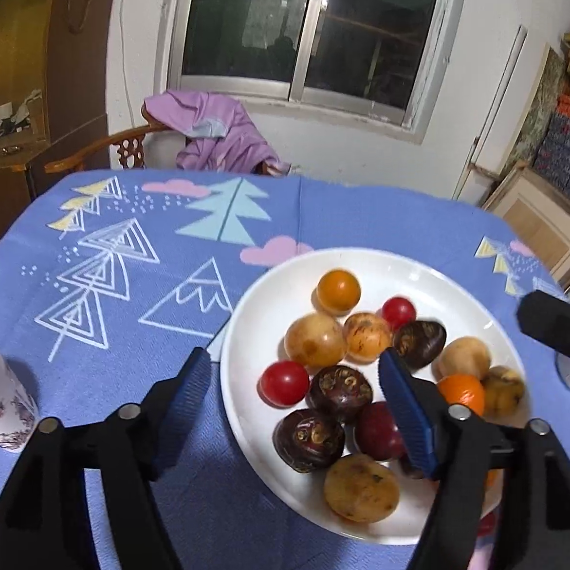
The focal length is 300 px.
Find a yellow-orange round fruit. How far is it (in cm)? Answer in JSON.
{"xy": [337, 289], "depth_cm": 24.0}
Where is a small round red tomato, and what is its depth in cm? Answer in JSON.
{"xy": [283, 383], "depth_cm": 17.4}
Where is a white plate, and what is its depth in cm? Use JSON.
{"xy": [262, 318], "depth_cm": 22.3}
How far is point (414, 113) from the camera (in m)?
1.166
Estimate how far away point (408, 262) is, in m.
0.289
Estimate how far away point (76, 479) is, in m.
0.052
